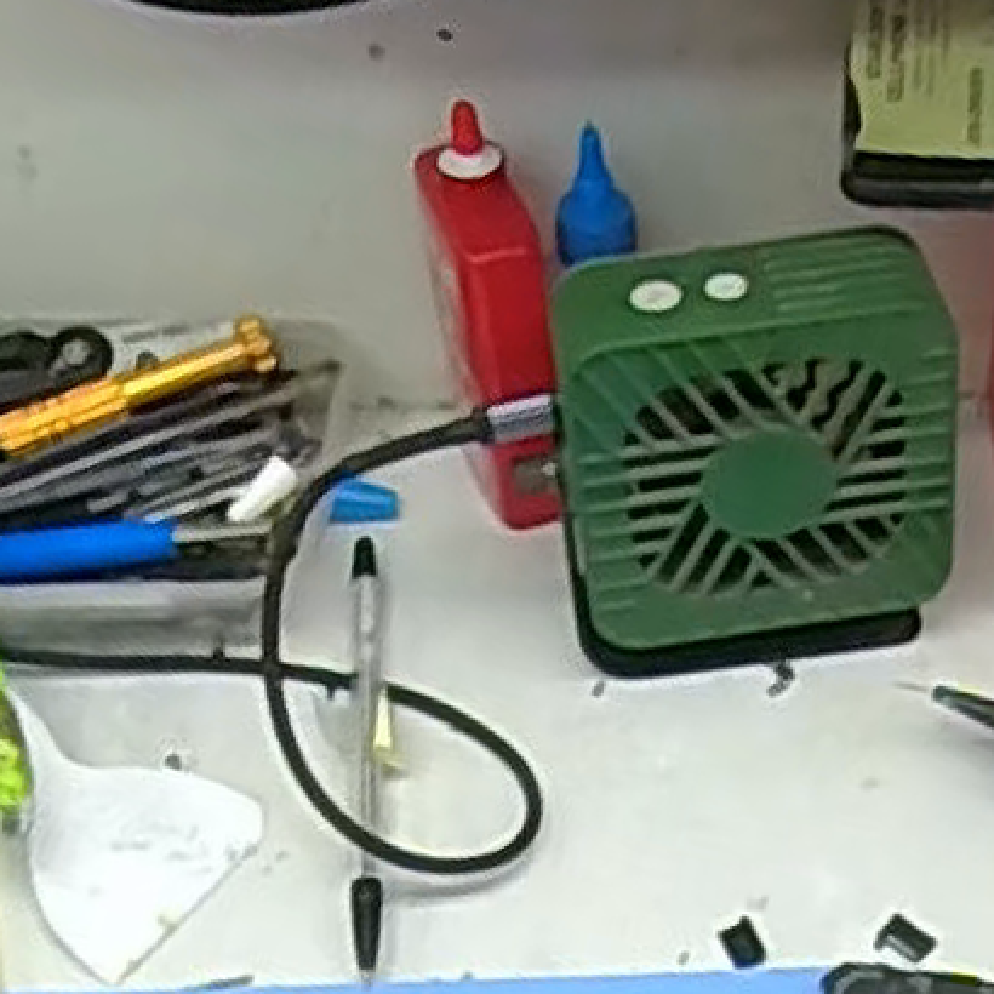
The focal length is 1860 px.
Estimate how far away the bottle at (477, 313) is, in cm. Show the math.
Edge pixels: (456, 98), (548, 523)
True size ≈ 12.0 cm
Size in pixels = sqrt((548 - 456)^2 + (523 - 98)^2) = 435 px
Depth = focal length * true size / size in pixels = 1860 * 12.0 / 435 = 51.3 cm
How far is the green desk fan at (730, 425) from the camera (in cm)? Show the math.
Edge pixels: (753, 242), (753, 664)
True size ≈ 10.9 cm
Size in pixels = 664 - 242 = 422 px
Depth = focal length * true size / size in pixels = 1860 * 10.9 / 422 = 48.0 cm
